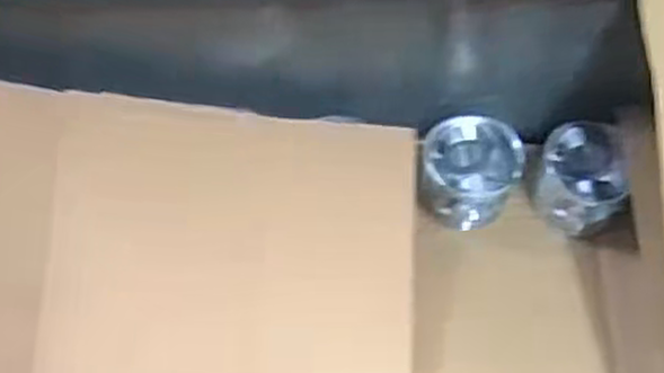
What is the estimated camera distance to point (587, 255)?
86.2 cm

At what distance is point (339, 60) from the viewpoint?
32.78 inches

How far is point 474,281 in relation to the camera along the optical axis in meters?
0.809

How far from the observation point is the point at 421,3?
0.788 meters

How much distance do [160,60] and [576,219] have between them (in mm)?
426

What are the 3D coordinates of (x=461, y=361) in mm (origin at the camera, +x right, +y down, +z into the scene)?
(119, 161, 782)

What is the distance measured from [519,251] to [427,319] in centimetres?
11.1

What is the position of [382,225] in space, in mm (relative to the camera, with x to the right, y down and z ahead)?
(46, 36, 783)

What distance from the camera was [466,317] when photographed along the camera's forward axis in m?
0.798

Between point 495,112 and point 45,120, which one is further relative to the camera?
point 495,112

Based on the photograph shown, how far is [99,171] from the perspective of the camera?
29.72 inches

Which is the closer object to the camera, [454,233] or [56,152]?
[56,152]

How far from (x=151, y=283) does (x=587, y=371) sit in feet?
1.305

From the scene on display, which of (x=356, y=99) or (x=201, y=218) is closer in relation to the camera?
(x=201, y=218)

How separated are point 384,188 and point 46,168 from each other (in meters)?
0.292

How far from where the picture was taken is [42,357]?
0.692 metres

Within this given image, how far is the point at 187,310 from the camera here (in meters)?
0.745

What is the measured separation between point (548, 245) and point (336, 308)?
21.6 cm

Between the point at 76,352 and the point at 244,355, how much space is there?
0.445ft

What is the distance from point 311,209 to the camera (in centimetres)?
78.7

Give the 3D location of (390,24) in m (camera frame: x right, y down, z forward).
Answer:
(0.055, -0.151, 0.805)
